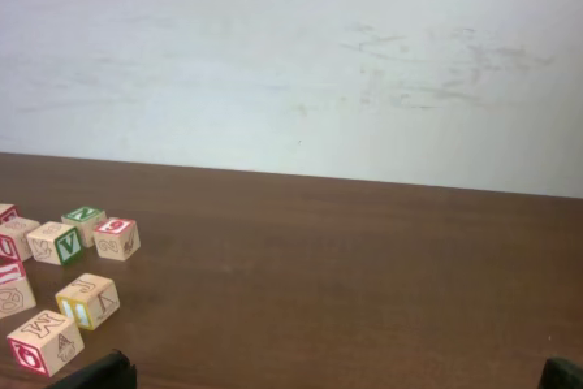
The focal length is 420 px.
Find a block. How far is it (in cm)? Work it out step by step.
Location: (44, 341)
Endpoints: (30, 319), (62, 366)
Span in the image = √((62 - 30)² + (366 - 319)²) = 57 px
Real span ≈ 4.1 cm
Depth = focal length · real span / span in the image = 420 · 4.1 / 57 = 30.2 cm
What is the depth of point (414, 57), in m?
0.543
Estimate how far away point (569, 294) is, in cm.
41.6
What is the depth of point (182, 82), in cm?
58.3
